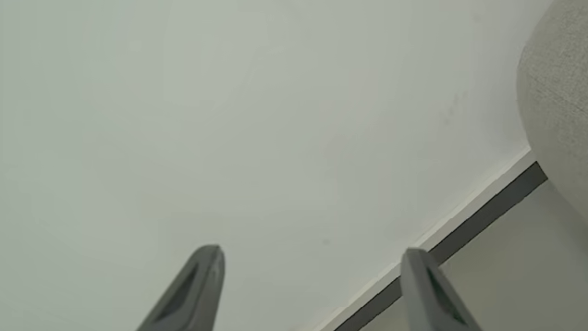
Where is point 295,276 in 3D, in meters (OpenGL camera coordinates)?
(-0.001, -0.202, -0.799)

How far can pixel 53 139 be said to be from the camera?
2.225 feet

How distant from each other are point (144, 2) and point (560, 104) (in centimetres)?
49.8

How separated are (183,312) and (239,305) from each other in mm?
779

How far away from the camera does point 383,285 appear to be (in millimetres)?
796

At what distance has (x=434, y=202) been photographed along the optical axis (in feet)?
2.429

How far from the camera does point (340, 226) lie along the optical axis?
75.4 cm

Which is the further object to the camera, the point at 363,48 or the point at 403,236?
the point at 403,236

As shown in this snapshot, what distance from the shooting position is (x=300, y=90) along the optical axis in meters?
0.655

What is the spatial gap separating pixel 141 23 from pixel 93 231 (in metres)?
0.346

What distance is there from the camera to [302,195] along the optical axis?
2.384 feet

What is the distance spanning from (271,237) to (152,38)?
348mm

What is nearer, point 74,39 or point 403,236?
point 74,39

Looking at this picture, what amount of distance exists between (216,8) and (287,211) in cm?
31.5

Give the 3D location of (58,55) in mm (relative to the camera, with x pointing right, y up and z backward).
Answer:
(-313, 143, -630)

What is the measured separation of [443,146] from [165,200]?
1.464ft

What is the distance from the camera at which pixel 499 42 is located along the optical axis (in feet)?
2.074

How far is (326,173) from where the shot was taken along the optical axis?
0.712 metres

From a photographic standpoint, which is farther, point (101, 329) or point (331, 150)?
point (101, 329)

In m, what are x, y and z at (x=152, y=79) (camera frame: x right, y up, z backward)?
(-0.195, 0.116, -0.645)

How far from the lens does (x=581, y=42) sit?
32.0 centimetres
